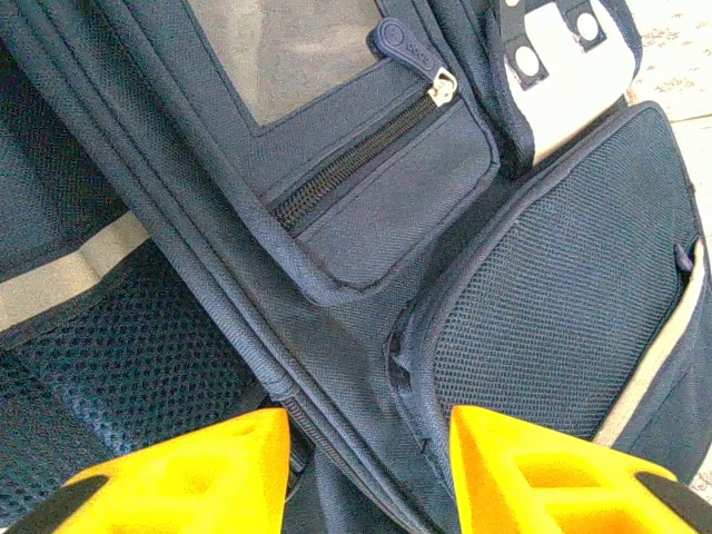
Determine the displacement, expressed in the gripper frame, that brings the fingertips to the zip at pixel (392, 39). (Unit: centimeters) Roughly is fine. -> Relative to the gripper's fingertips, the zip at pixel (392, 39) is positioned 1 cm right, 8 cm up and 12 cm forward.
